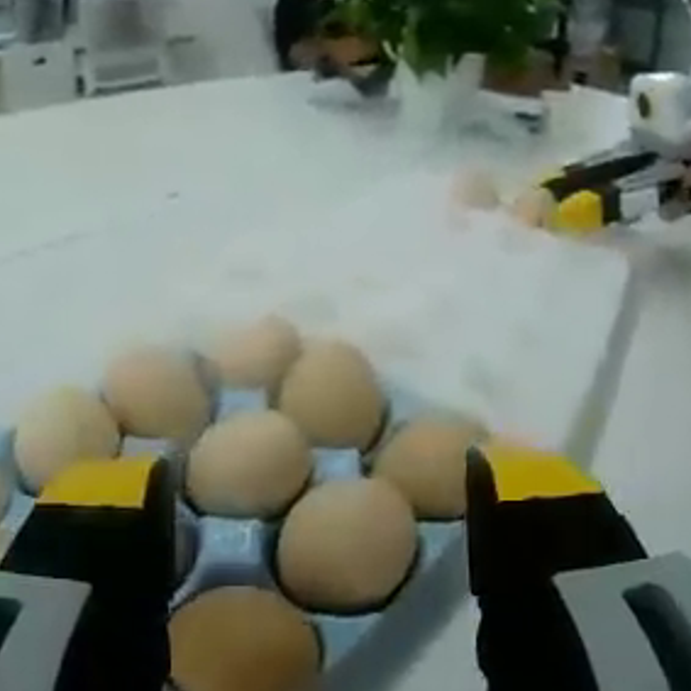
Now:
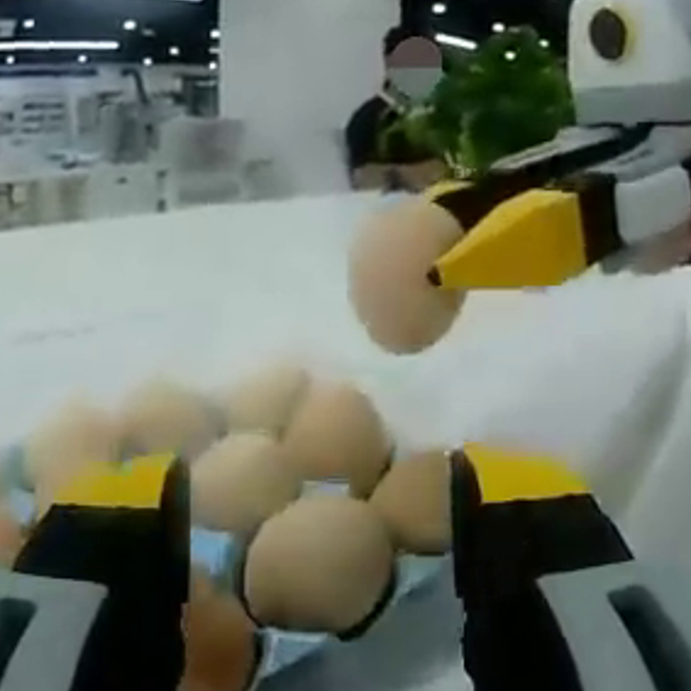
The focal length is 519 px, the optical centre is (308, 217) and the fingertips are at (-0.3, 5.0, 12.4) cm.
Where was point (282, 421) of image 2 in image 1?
[275, 378]
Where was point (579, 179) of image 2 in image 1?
[605, 188]
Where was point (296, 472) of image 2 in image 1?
[301, 439]
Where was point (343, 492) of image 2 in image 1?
[352, 461]
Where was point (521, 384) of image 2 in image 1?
[497, 337]
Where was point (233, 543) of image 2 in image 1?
[258, 526]
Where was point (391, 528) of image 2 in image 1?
[410, 501]
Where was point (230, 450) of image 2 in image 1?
[235, 430]
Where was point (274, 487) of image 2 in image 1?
[286, 463]
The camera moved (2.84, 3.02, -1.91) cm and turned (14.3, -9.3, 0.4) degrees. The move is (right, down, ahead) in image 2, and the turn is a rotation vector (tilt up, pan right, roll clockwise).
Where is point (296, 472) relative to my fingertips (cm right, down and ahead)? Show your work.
In image 1: (301, 439)
Lens distortion: noticeable, but triangulation still works here
Without the rotation = (301, 439) rotated by (-14.3, 9.3, -0.4) degrees = (394, 619)
Shift in y = 619 - 472 = 147 px
Pixels from centre = 619 - 217 = 402 px
Depth = (focal length × move down - pixels from centre × move ahead) / shift = (519 × 3.02 - 402 × (-1.91)) / 147 = (1567.38 - (-767.82)) / 147 = 2335.2 / 147 = 15.9 cm
Right of the camera ≈ -0.4 cm
Down from the camera ≈ 8.5 cm
From the fingertips = (right, down, depth) - fingertips = (-0.4, 8.5, 15.9) - (-0.3, 5.0, 12.4) = (-0.1, 3.5, 3.5) cm
Would closing now pinch that exact spot? no
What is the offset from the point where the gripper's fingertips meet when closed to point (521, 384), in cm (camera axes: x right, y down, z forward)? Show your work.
In image 1: (497, 337)
Lens distortion: too large to triangulate
Depth ≈ 25.1 cm
Right of the camera ≈ 11.4 cm
Down from the camera ≈ 8.9 cm
From the fingertips = (right, down, depth) - fingertips = (11.4, 8.9, 25.1) - (-0.3, 5.0, 12.4) = (11.7, 3.9, 12.7) cm
Would closing now pinch that exact spot? no
